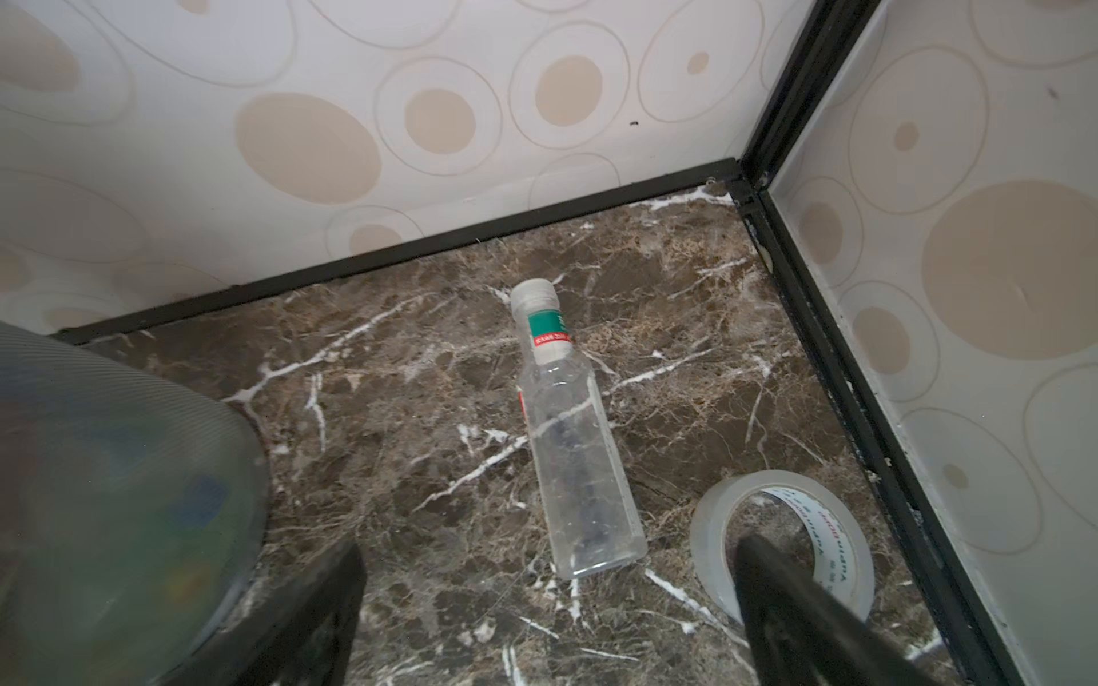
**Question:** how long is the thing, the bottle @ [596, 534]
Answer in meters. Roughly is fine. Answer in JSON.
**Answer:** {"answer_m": 0.20}

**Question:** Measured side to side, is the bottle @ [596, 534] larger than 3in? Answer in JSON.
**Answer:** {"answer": false}

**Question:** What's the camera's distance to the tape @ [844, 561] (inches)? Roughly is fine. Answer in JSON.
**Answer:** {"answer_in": 10}

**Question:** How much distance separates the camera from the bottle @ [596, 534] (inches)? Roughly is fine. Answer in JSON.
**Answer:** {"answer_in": 9}

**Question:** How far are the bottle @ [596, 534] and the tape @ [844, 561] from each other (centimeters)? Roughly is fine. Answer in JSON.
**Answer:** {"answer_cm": 16}

